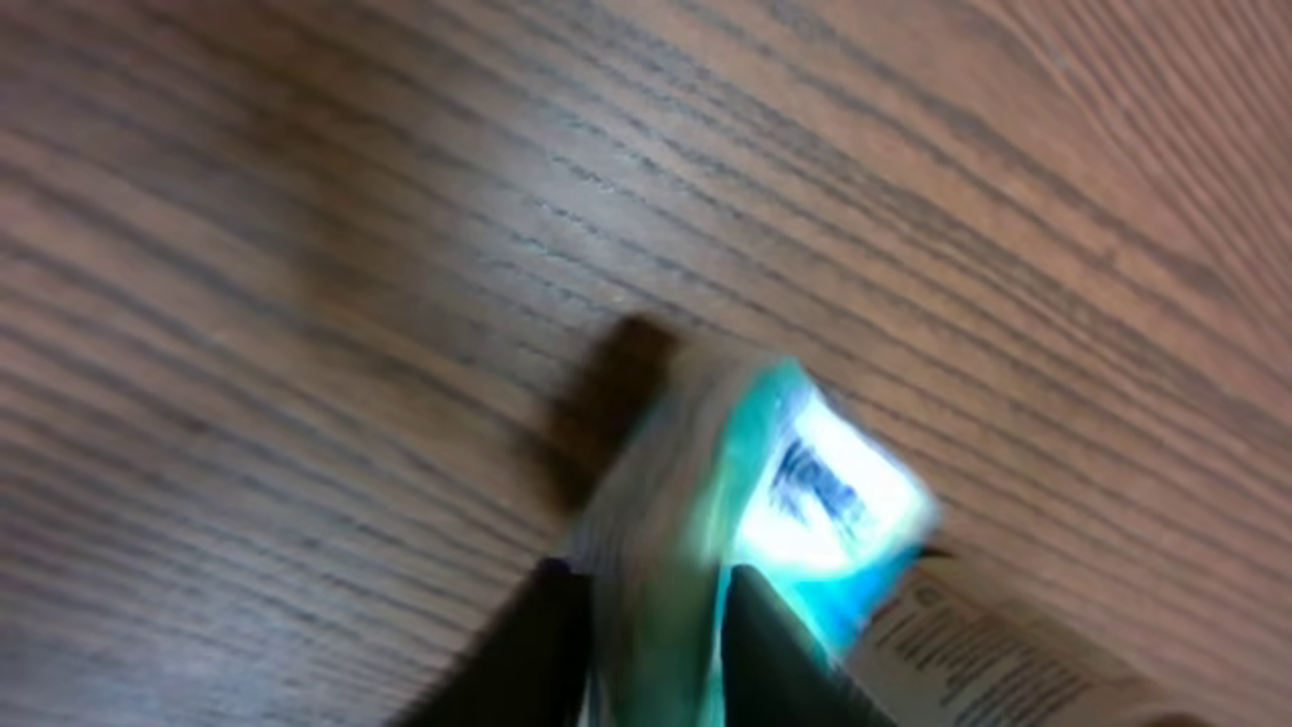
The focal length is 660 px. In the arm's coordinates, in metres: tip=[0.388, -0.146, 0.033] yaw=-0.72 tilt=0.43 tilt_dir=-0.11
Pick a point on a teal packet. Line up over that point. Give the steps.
Teal packet: pixel (751, 481)
Going straight down, the gripper lands at: (642, 597)
Gap right in the picture ≈ 0.016 m
Gap up in the picture ≈ 0.017 m
Picture right, in the arm's axes = (cos(yaw), sin(yaw)) = (cos(-0.72), sin(-0.72)) = (0.752, -0.659)
Picture up, in the arm's axes = (-sin(yaw), cos(yaw)) = (0.659, 0.752)
Move = gap right * picture right + gap up * picture up = 0.016 * (0.752, -0.659) + 0.017 * (0.659, 0.752) = (0.023, 0.002) m
Target = tip + move = (0.388, -0.146) + (0.023, 0.002) = (0.411, -0.144) m
Distance to move = sqrt(0.023^2 + 0.002^2) = 0.023 m
Already lined up (within 0.02 m)? 0.023 >= 0.02, so no
